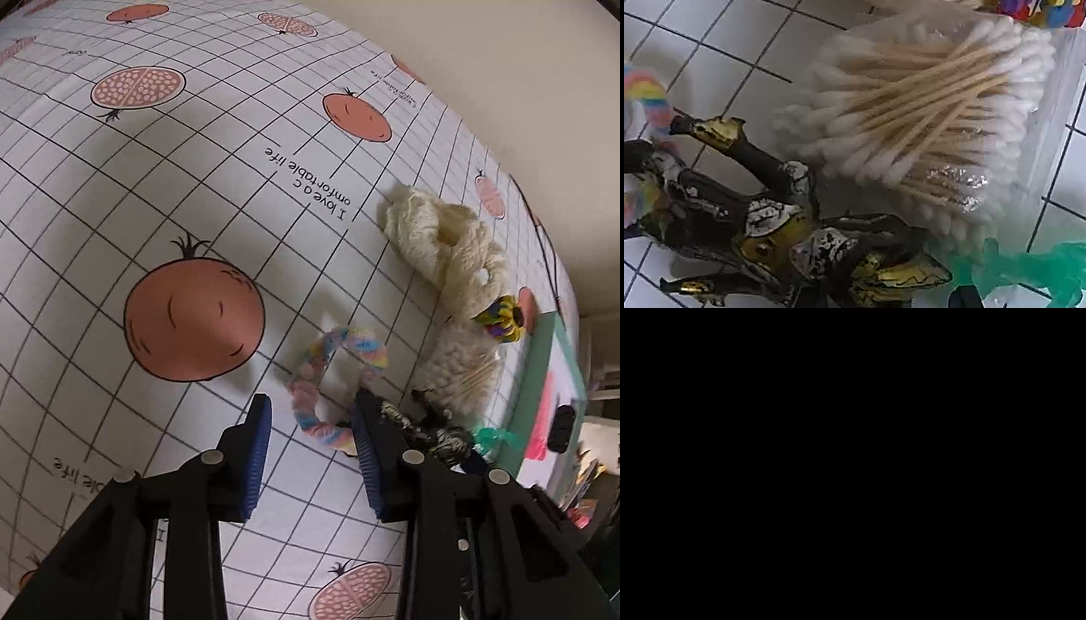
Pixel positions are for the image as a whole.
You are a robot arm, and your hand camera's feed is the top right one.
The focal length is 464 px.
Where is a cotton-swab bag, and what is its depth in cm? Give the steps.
Pixel: (921, 116)
Edge pixels: (827, 42), (1022, 150)
Size in the image = sqrt((1022 - 827)**2 + (150 - 42)**2) = 223 px
Physical size ~ 7.1 cm
Distance = focal length * physical size / size in the image = 464 * 7.1 / 223 = 14.8 cm
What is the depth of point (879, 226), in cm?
12.4
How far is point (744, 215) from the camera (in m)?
0.122
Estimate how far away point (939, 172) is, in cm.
13.1
